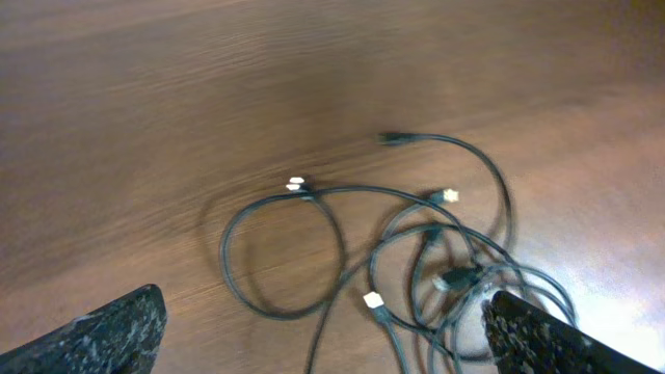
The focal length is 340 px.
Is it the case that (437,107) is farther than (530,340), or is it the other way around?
(437,107)

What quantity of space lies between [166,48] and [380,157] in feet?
0.963

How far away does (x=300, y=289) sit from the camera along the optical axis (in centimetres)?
33.8

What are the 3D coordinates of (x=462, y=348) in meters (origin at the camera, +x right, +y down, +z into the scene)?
(0.130, 0.161, 0.335)

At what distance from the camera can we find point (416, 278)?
35.1 centimetres

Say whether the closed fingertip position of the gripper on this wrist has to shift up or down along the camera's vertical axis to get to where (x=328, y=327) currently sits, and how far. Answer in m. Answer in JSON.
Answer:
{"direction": "down", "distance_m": 0.104}

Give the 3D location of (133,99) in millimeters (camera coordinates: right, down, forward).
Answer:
(-231, -102, 386)

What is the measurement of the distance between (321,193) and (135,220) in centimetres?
19.4

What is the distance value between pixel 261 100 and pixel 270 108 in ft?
0.052

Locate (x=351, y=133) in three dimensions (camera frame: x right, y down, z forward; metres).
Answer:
(0.021, -0.064, 0.397)

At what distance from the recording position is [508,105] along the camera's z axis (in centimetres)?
42.9

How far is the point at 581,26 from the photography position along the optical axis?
0.482m

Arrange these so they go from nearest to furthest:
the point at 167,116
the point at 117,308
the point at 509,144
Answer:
the point at 117,308 → the point at 167,116 → the point at 509,144

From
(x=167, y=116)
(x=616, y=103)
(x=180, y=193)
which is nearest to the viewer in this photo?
(x=180, y=193)

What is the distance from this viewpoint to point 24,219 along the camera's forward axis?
33.5 cm

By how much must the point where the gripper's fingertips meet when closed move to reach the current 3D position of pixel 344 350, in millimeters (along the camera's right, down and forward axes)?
(12, 124, 230)

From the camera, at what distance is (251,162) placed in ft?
1.230

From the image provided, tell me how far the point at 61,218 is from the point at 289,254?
233 millimetres

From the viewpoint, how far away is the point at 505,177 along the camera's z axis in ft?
1.302

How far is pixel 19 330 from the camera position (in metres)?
0.305

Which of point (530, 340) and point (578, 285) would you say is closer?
point (530, 340)

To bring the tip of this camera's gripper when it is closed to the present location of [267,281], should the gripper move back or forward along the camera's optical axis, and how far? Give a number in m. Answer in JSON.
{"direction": "forward", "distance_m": 0.243}

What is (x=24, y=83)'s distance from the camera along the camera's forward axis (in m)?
0.380

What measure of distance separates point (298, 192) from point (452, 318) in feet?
0.675

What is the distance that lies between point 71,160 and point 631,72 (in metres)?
0.716

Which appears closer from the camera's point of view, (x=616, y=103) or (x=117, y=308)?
(x=117, y=308)

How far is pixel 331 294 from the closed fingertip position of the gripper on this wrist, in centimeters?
25.5
